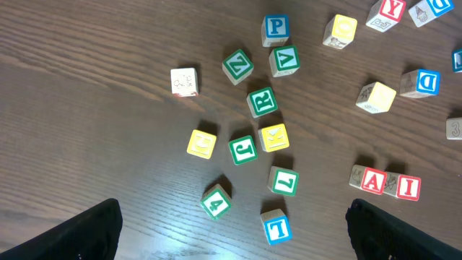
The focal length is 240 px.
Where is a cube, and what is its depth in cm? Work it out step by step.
Pixel: (275, 221)
Opposite edges: (264, 230), (289, 222)
Span in pixels = √((289 − 264)² + (230 − 222)²) = 26 px
Actual span ≈ 3.2 cm
Depth = focal length × actual span ÷ span in pixels = 240 × 3.2 ÷ 26 = 29.5 cm
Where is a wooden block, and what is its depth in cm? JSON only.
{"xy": [387, 10], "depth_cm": 30.2}
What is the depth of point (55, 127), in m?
0.313
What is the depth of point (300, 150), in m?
0.323
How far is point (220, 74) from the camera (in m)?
0.323
